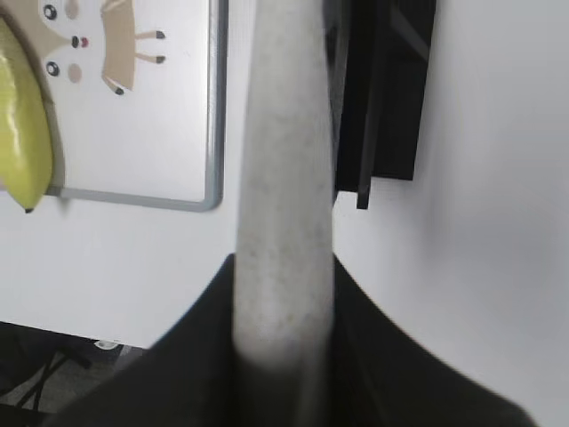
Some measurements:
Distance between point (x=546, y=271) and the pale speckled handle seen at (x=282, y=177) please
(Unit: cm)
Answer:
27.2
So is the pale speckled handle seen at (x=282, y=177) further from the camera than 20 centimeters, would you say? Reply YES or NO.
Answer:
NO
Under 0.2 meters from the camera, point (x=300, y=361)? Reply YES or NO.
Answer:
YES
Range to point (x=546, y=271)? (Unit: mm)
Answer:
288
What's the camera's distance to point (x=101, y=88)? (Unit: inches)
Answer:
12.2
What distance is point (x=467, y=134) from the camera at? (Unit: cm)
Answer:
27.9
